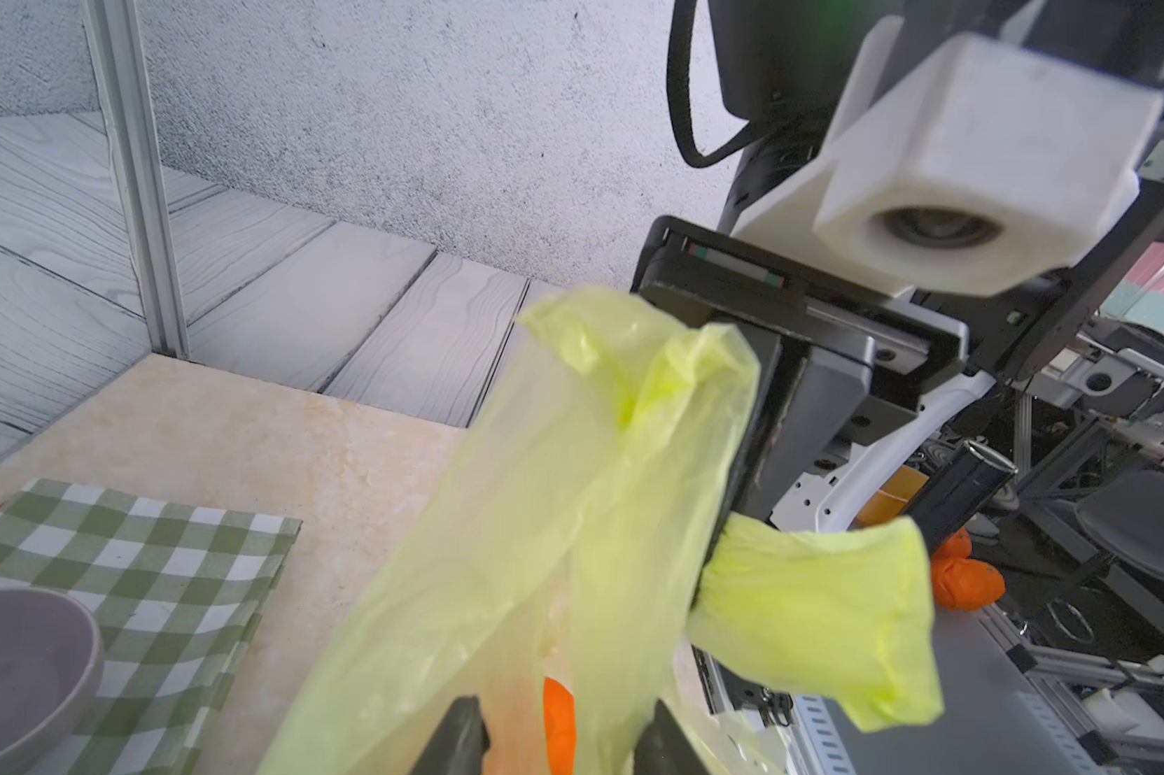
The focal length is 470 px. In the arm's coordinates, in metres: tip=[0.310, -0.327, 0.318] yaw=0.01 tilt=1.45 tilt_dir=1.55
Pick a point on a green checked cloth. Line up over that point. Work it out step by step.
Green checked cloth: at (171, 569)
Going straight down, the gripper lands at: (545, 711)
Error right in the picture ≈ -0.247 m
Error up in the picture ≈ 0.216 m
Picture right, in the arm's axes = (cos(yaw), sin(yaw)) = (cos(0.01), sin(0.01)) = (1.000, 0.010)
Picture up, in the arm's axes = (-sin(yaw), cos(yaw)) = (-0.010, 1.000)
Move = error right × picture right + error up × picture up = -0.247 × (1.000, 0.010) + 0.216 × (-0.010, 1.000) = (-0.249, 0.214) m
New position = tip + move = (0.310, -0.327) + (-0.249, 0.214) = (0.061, -0.113) m
Distance to move = √((-0.249)² + 0.214²) = 0.328 m
Already lined up (within 0.02 m)? 0.328 ≥ 0.02, so no
